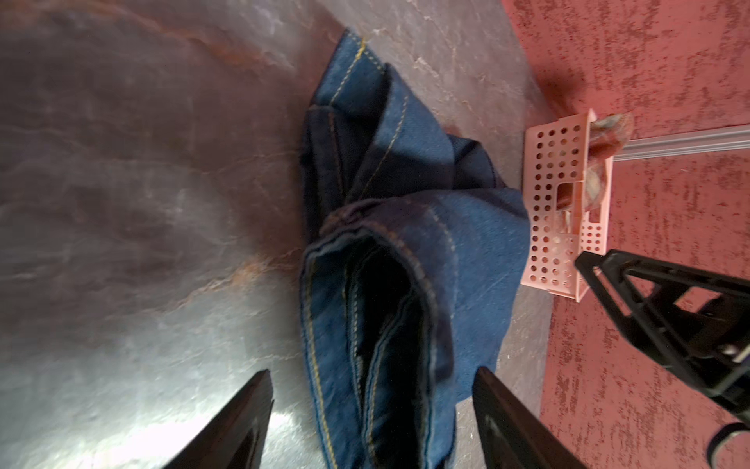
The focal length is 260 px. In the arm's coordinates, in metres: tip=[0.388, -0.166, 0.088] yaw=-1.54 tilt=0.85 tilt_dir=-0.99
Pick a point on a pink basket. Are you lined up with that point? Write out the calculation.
Pink basket: pixel (566, 231)
Going straight down, the gripper lands at: (272, 322)
Gap right in the image ≈ 0.404 m
Gap up in the image ≈ 0.034 m
Image right, in the arm's axes = (cos(yaw), sin(yaw)) = (cos(-1.54), sin(-1.54)) = (0.031, -1.000)
Image up, in the arm's axes = (-sin(yaw), cos(yaw)) = (1.000, 0.031)
Move = gap right × image right + gap up × image up = 0.404 × (0.031, -1.000) + 0.034 × (1.000, 0.031) = (0.047, -0.403) m
New position = tip + move = (0.388, -0.166) + (0.047, -0.403) = (0.435, -0.569) m
Distance to move = √(0.047² + (-0.403)²) = 0.406 m
Lined up (within 0.02 m)? 0.406 ≥ 0.02, so no
